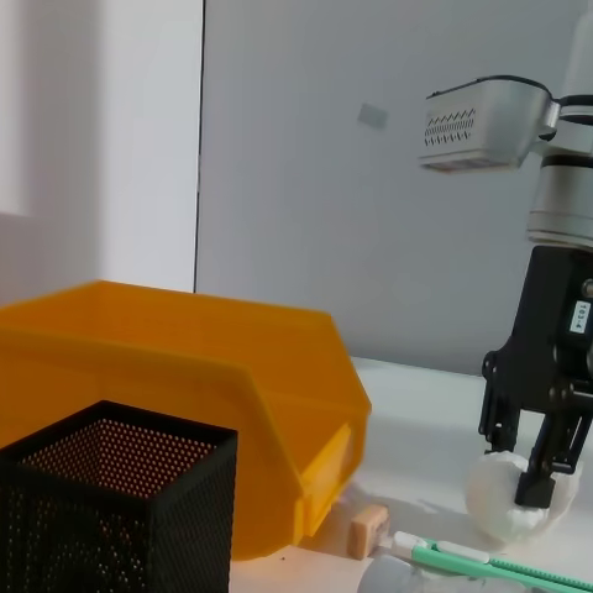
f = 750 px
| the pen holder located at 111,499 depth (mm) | 263 |
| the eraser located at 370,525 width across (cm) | 3 |
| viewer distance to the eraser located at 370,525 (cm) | 43 |
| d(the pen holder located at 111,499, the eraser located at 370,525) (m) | 0.20 |
